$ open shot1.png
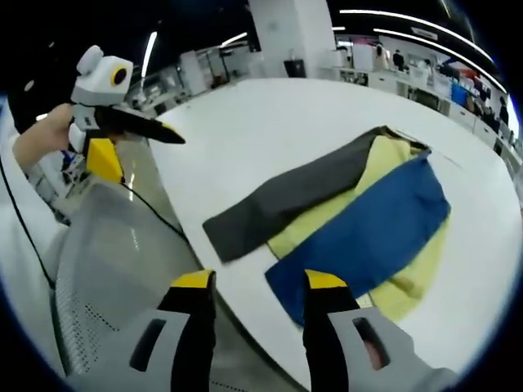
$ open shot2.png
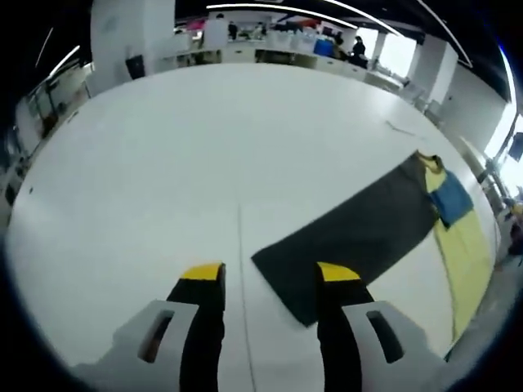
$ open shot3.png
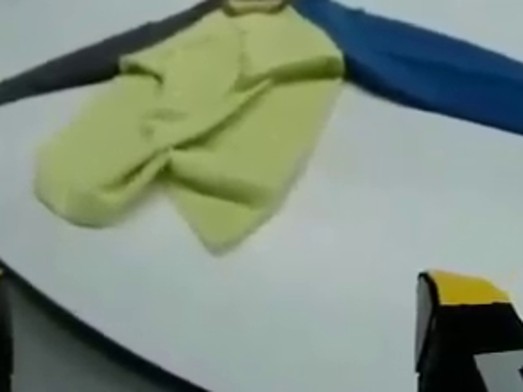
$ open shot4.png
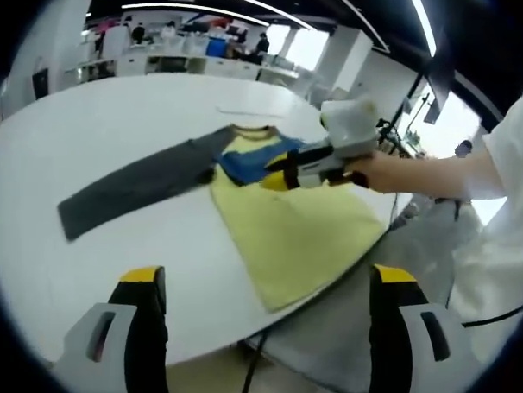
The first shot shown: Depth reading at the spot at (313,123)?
0.458 metres.
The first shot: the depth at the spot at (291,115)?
0.528 metres.
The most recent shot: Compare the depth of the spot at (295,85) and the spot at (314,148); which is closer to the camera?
The spot at (314,148).
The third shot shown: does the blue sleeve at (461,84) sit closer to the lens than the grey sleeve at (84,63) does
Yep.
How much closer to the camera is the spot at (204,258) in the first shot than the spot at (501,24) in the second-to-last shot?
0.141 metres.
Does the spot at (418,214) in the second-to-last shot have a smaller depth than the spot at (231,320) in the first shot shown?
Nope.
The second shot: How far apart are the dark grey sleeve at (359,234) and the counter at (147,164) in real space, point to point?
0.310 metres.
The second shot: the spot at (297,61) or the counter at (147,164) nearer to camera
The counter at (147,164).
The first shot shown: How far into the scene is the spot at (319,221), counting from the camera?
0.224 metres.
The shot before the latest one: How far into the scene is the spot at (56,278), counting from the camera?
0.311 metres.
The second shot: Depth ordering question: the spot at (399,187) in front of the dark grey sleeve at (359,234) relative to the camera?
Nope.
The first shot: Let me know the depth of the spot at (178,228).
0.283 metres.
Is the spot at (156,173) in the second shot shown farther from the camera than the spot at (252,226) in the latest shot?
Nope.
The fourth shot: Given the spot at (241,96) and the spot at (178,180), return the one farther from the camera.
The spot at (241,96).
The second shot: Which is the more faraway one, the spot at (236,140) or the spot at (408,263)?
The spot at (236,140).
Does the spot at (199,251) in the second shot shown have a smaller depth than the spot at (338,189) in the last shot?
Yep.
